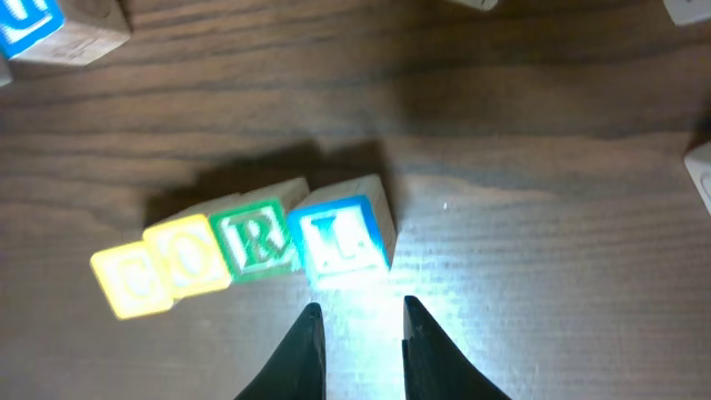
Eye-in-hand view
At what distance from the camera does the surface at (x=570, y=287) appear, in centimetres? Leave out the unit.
14.2
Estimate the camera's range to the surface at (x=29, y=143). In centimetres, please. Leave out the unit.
17.5
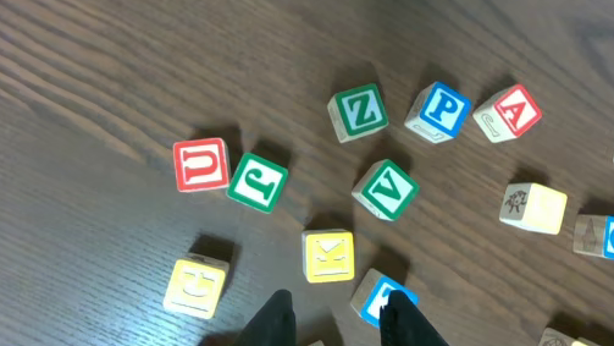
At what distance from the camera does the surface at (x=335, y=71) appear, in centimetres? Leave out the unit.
29.1
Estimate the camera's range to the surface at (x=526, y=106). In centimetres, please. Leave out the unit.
27.2
